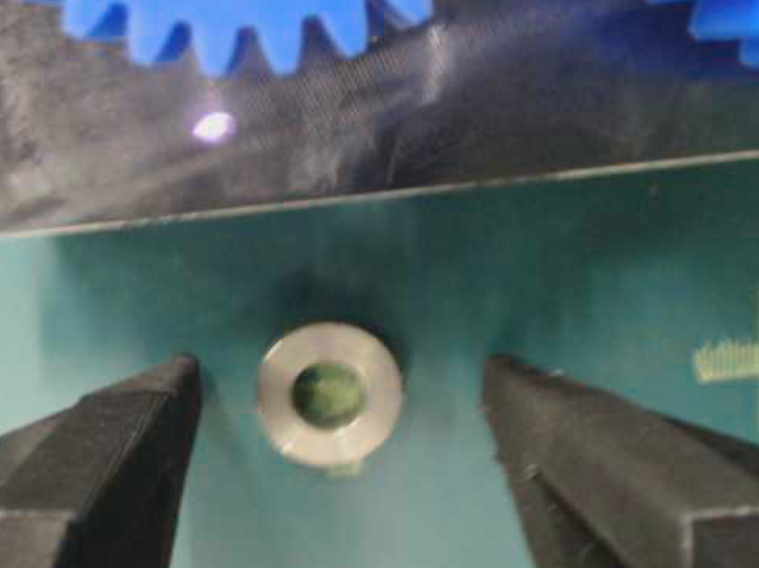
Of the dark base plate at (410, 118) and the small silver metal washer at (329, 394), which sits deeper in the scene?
The small silver metal washer.
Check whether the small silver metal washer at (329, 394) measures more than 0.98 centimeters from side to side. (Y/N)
Y.
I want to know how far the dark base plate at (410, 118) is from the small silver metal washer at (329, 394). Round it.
5 centimeters.
